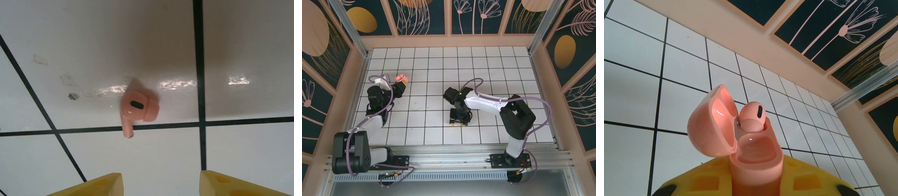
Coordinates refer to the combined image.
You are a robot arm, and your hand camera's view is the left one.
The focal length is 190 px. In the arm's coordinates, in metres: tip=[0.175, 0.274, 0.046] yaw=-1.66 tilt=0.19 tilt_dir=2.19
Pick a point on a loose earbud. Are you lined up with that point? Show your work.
Loose earbud: at (137, 108)
Spot straight below the gripper: (168, 133)
Offset right in the image: about -0.015 m
Offset up in the image: about 0.025 m
Image right, in the arm's axes = (cos(yaw), sin(yaw)) = (cos(-1.66), sin(-1.66)) = (-0.089, -0.996)
Image up, in the arm's axes = (-sin(yaw), cos(yaw)) = (0.996, -0.089)
Move = offset right * image right + offset up * image up = -0.015 * (-0.089, -0.996) + 0.025 * (0.996, -0.089) = (0.026, 0.013) m
New position = tip + move = (0.175, 0.274) + (0.026, 0.013) = (0.201, 0.287) m
Length of the move = sqrt(0.026^2 + 0.013^2) = 0.029 m
Lined up (within 0.02 m)? 0.029 >= 0.02, so no
